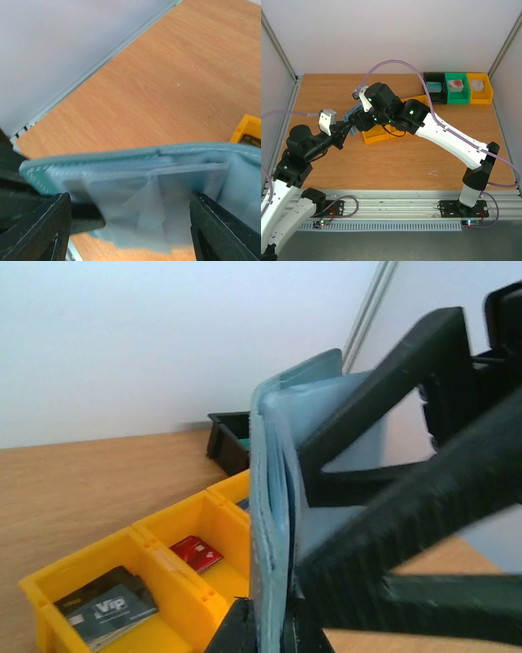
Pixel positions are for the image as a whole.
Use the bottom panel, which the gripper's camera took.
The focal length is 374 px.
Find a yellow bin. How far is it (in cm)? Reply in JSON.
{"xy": [71, 644], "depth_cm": 29.7}
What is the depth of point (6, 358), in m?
0.49
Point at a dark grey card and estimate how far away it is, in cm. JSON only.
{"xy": [109, 607], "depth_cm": 37.4}
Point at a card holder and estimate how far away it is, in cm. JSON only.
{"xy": [275, 509], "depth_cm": 8.2}
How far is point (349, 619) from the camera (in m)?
0.07
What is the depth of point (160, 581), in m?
0.39
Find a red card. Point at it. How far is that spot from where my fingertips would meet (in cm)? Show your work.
Where the fingertips would meet: at (270, 619), depth ≈ 9.5 cm
Red card: at (196, 552), depth ≈ 49.6 cm
Ahead = object depth − fingertip depth = 49.6 − 9.5 = 40.1 cm
Right of the fingertips ≈ -9.5 cm
Down from the fingertips ≈ 5.3 cm
Distance = √(ahead² + right² + down²) = √(40.1² + (-9.5)² + 5.3²) = 41.5 cm
